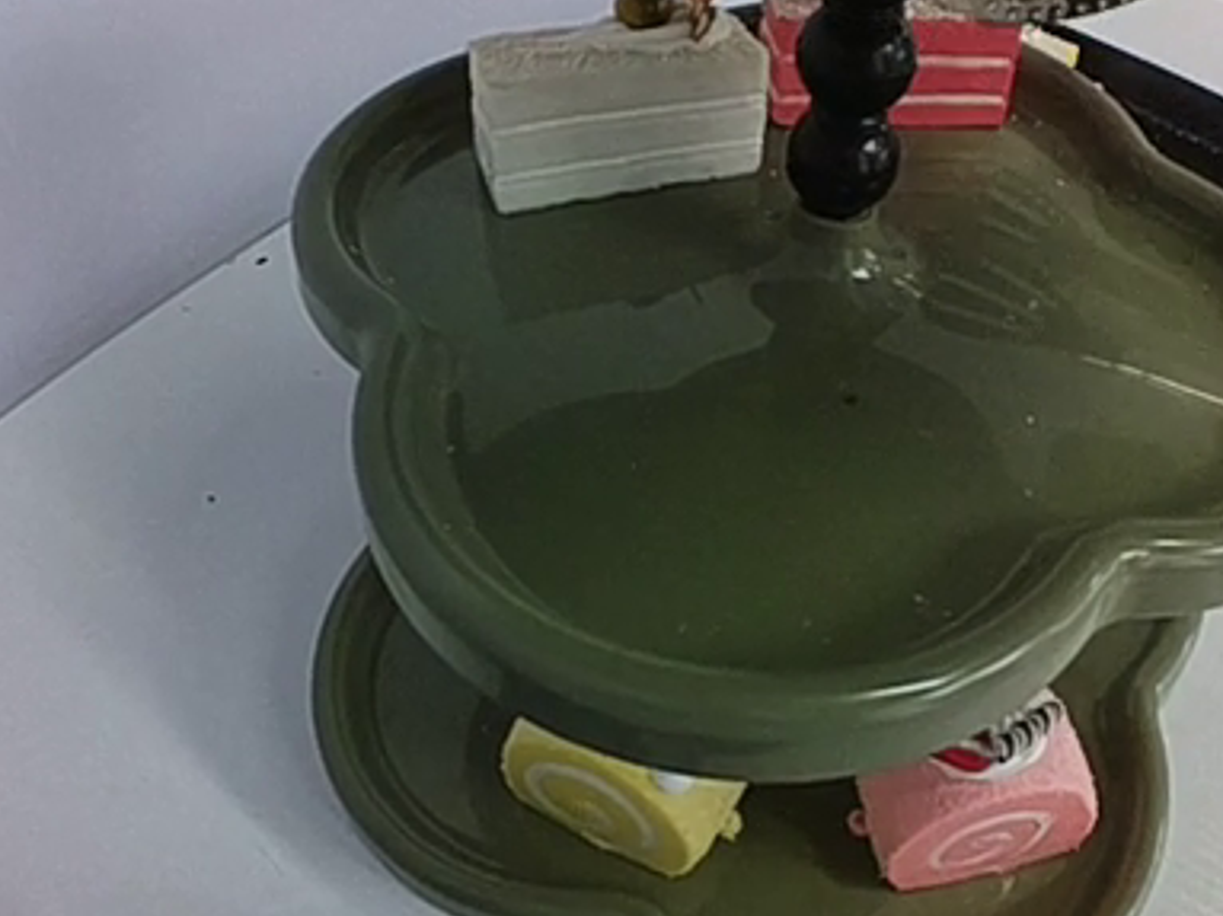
If each object's y is its pixel distance from the top edge of the image, which is farther from zero, the white cake at (608, 110) or the pink layered cake at (1007, 799)? The pink layered cake.
Which side of the pink layered cake at (1007, 799), right or left in the image, would need padding to protect it from a sideways knock against the white cake at (608, 110)? Left.
Turn this picture through a half turn: is the pink layered cake at (1007, 799) then on the left or right of it? Left.
